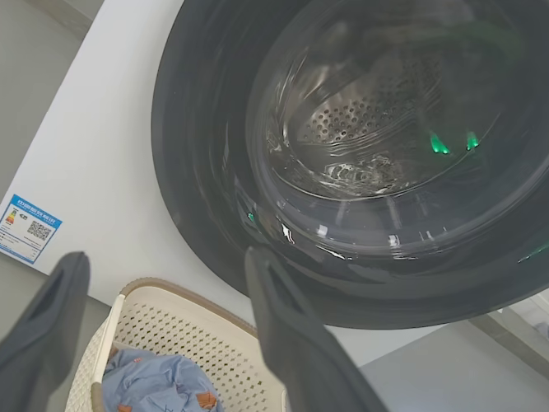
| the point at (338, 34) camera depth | 374 mm |
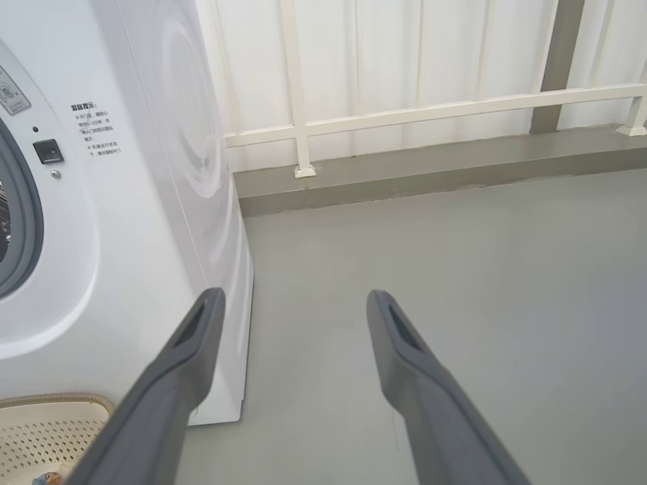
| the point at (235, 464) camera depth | 498 mm |
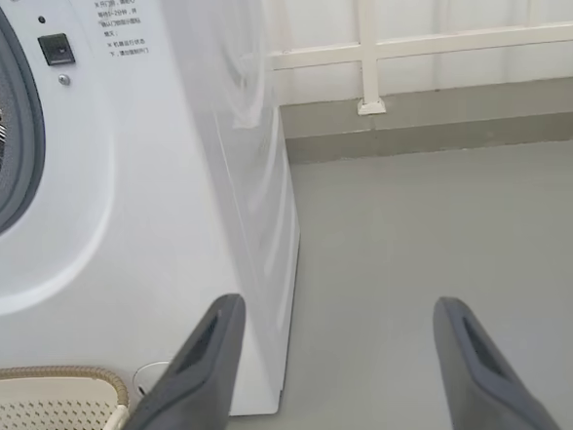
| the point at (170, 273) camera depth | 452 mm |
